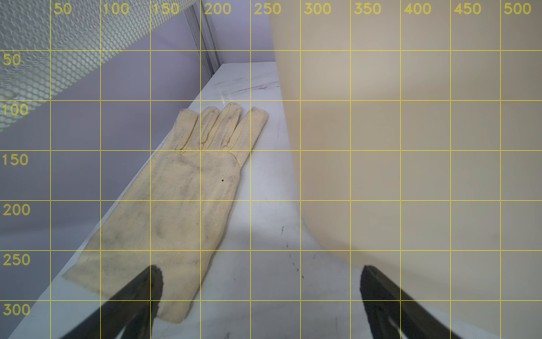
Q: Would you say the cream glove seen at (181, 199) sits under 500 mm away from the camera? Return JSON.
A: {"value": true}
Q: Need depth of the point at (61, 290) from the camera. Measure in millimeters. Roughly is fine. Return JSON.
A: {"value_mm": 175}
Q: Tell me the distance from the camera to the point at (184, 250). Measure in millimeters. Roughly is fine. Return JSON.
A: {"value_mm": 172}
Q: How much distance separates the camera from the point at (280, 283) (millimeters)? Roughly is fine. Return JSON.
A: {"value_mm": 157}
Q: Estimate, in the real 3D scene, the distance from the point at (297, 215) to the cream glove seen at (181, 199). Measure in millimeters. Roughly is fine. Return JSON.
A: {"value_mm": 119}
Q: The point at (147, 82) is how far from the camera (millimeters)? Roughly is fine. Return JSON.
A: {"value_mm": 285}
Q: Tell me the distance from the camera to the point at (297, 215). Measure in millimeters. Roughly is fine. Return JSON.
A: {"value_mm": 188}
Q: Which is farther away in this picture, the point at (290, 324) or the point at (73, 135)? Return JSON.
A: {"value": "point at (73, 135)"}
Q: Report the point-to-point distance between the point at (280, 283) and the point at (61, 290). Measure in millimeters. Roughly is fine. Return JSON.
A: {"value_mm": 201}
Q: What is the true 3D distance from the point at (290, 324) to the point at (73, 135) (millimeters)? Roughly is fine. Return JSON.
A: {"value_mm": 283}
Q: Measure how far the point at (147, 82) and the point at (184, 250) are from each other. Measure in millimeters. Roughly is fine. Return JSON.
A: {"value_mm": 243}
